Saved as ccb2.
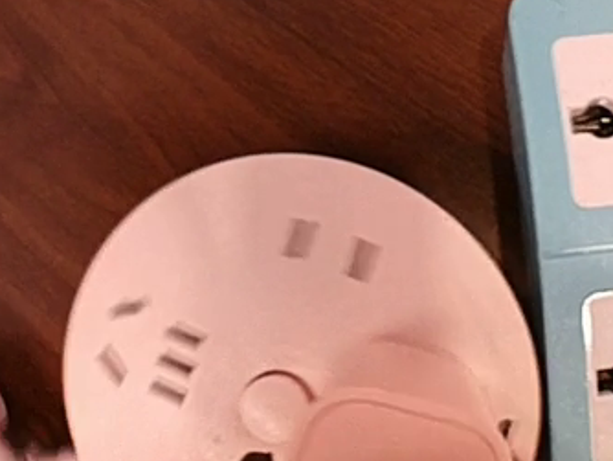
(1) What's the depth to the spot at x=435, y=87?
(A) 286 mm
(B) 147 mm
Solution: (B) 147 mm
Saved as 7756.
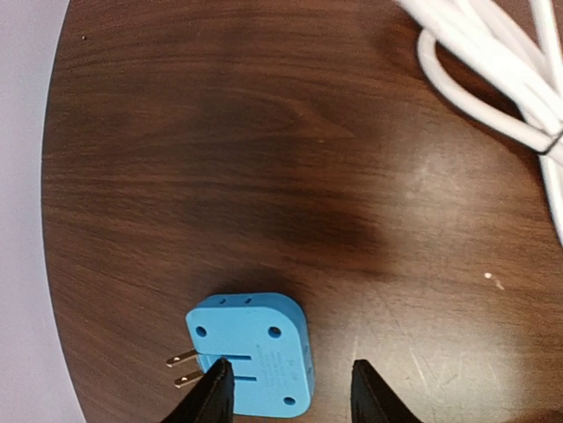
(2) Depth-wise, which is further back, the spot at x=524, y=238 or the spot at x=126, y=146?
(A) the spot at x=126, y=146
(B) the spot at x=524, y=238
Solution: (A) the spot at x=126, y=146
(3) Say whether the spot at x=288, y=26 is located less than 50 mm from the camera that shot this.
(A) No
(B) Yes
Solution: (A) No
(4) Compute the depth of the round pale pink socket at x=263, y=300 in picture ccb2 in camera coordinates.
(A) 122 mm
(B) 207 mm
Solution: (A) 122 mm
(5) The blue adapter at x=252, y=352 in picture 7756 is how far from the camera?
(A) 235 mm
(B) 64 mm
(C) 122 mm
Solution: (C) 122 mm
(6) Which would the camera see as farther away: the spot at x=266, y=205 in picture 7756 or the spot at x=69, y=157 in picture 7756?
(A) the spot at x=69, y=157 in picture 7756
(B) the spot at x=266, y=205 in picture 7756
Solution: (A) the spot at x=69, y=157 in picture 7756
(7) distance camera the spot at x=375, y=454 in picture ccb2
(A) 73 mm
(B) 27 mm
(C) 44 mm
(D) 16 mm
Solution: (A) 73 mm
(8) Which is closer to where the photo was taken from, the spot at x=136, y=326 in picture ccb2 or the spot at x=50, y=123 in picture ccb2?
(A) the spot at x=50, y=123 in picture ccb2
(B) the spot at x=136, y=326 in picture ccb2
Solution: (B) the spot at x=136, y=326 in picture ccb2
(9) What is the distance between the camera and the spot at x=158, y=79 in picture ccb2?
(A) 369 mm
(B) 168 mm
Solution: (B) 168 mm
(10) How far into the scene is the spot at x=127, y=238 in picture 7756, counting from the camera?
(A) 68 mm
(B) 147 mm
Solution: (B) 147 mm
